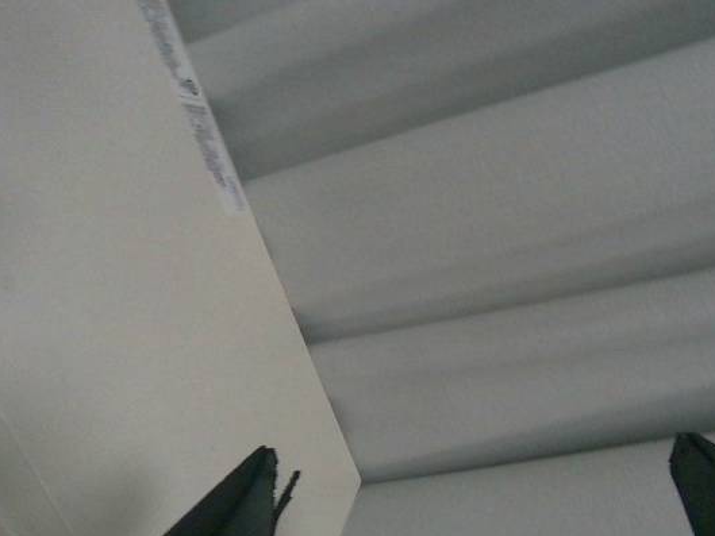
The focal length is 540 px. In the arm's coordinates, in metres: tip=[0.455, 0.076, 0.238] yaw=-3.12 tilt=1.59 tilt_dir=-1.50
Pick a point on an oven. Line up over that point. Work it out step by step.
Oven: at (99, 339)
Spot straight below the gripper: below the image
Offset right in the image ≈ -0.023 m
Offset up in the image ≈ 0.076 m
Image right, in the arm's axes = (cos(yaw), sin(yaw)) = (cos(-3.12), sin(-3.12)) = (-1.000, -0.022)
Image up, in the arm's axes = (-sin(yaw), cos(yaw)) = (0.022, -1.000)
Move = offset right × image right + offset up × image up = -0.023 × (-1.000, -0.022) + 0.076 × (0.022, -1.000) = (0.025, -0.075) m
Goal = tip + move = (0.455, 0.076) + (0.025, -0.075) = (0.480, 0.001) m
Length of the move = √(0.025² + (-0.075)²) = 0.079 m
Lined up already (within 0.02 m)? 0.079 ≥ 0.02, so no
